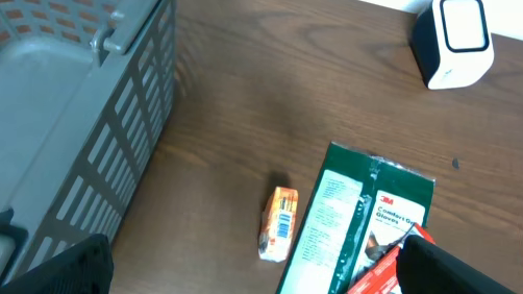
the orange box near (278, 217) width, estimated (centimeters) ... 4
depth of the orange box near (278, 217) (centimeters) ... 36
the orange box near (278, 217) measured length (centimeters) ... 8
